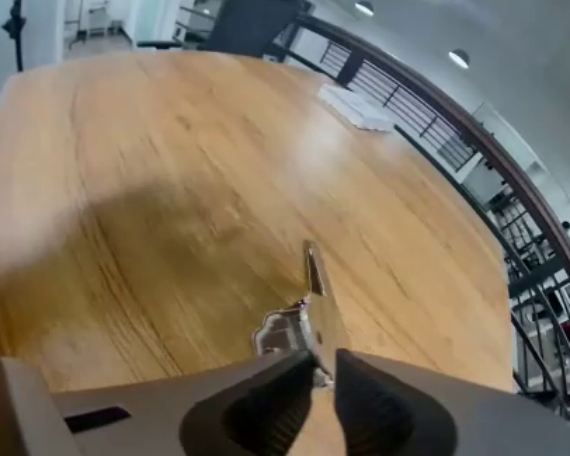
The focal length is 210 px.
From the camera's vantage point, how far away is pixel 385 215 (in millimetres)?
318

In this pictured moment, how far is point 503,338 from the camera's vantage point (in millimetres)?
247

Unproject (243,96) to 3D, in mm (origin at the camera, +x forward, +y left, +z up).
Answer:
(392, 87, 258)

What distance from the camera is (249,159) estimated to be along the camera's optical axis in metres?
0.275

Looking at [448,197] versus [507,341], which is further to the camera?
[448,197]

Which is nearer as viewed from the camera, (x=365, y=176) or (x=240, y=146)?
(x=240, y=146)

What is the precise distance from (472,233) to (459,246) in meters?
0.158

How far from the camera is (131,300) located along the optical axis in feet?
0.443

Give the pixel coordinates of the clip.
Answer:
(308,303)

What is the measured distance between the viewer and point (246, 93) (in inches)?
15.94

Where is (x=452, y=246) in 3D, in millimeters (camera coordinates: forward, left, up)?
(359, -346, -33)

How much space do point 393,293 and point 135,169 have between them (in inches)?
12.45

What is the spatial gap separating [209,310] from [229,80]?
18.46 inches

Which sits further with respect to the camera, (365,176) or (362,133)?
(362,133)

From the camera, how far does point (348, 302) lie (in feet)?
0.644

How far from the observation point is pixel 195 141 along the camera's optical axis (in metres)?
0.261

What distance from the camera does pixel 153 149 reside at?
0.229 metres

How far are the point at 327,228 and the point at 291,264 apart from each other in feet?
0.244
